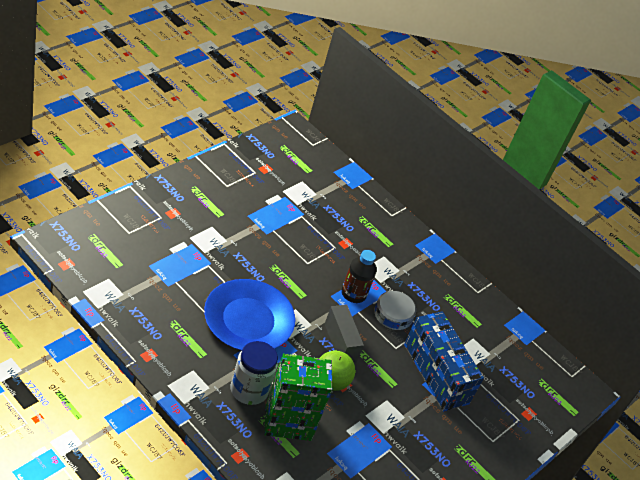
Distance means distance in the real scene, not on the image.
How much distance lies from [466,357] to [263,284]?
44.5 centimetres

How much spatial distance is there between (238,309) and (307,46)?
227.4 cm

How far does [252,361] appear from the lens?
1969 millimetres

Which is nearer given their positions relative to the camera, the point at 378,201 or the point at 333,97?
the point at 378,201

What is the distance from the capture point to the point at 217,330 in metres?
2.125

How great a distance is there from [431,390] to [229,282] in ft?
1.535

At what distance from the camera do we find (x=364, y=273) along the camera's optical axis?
2211 mm

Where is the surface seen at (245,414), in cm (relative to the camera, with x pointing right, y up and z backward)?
(-14.1, -33.0, -202.3)

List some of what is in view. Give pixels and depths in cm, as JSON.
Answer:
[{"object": "bottle", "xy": [359, 277], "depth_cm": 221.6}, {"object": "block", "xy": [344, 332], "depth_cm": 213.7}]

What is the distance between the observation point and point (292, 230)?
7.801ft

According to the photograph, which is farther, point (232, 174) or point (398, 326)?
point (232, 174)

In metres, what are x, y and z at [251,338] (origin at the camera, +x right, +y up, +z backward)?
(-0.137, -0.197, -2.143)

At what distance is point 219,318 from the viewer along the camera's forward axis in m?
2.155

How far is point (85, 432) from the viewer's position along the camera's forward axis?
2.875 m

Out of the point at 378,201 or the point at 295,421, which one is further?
the point at 378,201

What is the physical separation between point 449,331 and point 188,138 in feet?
6.007

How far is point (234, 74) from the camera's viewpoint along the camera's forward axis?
404.4 cm

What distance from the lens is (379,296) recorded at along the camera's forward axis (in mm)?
2260
